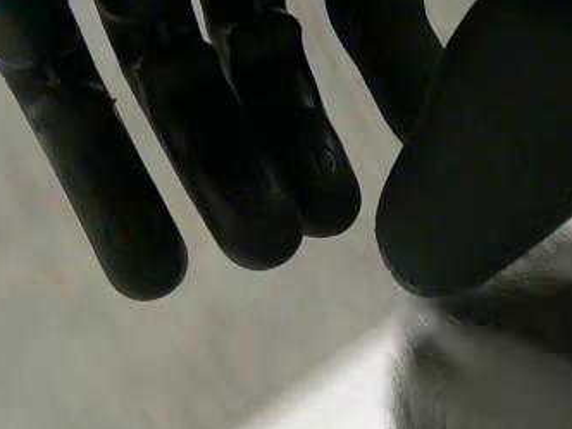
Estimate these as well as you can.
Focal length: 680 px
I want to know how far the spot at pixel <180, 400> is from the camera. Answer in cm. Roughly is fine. about 58 cm
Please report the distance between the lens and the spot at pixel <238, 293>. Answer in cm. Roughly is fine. about 59 cm
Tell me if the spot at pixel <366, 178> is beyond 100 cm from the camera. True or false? false
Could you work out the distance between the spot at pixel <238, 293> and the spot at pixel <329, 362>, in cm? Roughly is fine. about 11 cm
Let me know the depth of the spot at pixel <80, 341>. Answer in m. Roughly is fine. about 0.56 m
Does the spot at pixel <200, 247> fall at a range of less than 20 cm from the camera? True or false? false
